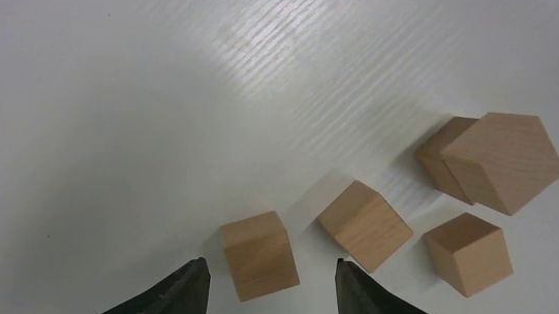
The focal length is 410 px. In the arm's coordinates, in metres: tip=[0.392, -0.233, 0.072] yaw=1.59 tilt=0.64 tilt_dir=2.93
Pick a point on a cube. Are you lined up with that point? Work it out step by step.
Cube: pixel (496, 160)
Where the gripper would land, going straight down: (260, 241)
Offset right in the picture ≈ 0.091 m
Offset up in the picture ≈ 0.036 m
Picture right, in the arm's axes = (cos(yaw), sin(yaw)) = (cos(1.59), sin(1.59)) = (-0.019, 1.000)
Picture up, in the arm's axes = (-sin(yaw), cos(yaw)) = (-1.000, -0.019)
Move = offset right × picture right + offset up × picture up = 0.091 × (-0.019, 1.000) + 0.036 × (-1.000, -0.019) = (-0.038, 0.090) m
Target = tip + move = (0.392, -0.233) + (-0.038, 0.090) = (0.354, -0.143) m
Length of the move = √((-0.038)² + 0.090²) = 0.098 m
Lined up (within 0.02 m)? 0.098 ≥ 0.02, so no
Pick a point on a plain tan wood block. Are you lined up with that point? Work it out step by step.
Plain tan wood block: pixel (430, 153)
Where the gripper would land, going straight down: (260, 241)
Offset right in the picture ≈ 0.088 m
Offset up in the picture ≈ 0.035 m
Picture right, in the arm's axes = (cos(yaw), sin(yaw)) = (cos(1.59), sin(1.59)) = (-0.019, 1.000)
Picture up, in the arm's axes = (-sin(yaw), cos(yaw)) = (-1.000, -0.019)
Move = offset right × picture right + offset up × picture up = 0.088 × (-0.019, 1.000) + 0.035 × (-1.000, -0.019) = (-0.037, 0.087) m
Target = tip + move = (0.392, -0.233) + (-0.037, 0.087) = (0.355, -0.146) m
Length of the move = √((-0.037)² + 0.087²) = 0.095 m
Lined up (within 0.02 m)? 0.095 ≥ 0.02, so no
